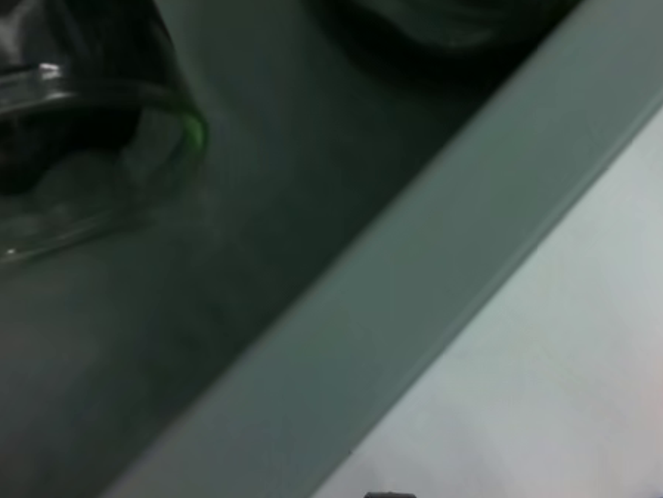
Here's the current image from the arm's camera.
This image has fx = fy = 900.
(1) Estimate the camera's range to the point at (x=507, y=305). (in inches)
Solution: About 9.2 in
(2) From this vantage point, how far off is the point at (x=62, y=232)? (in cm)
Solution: About 21.5 cm
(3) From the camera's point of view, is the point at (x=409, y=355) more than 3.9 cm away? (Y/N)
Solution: Y
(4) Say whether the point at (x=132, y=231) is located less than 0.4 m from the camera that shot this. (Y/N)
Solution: Y
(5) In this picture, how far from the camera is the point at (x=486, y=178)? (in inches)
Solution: About 2.8 in
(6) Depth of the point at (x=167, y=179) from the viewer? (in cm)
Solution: About 22.2 cm
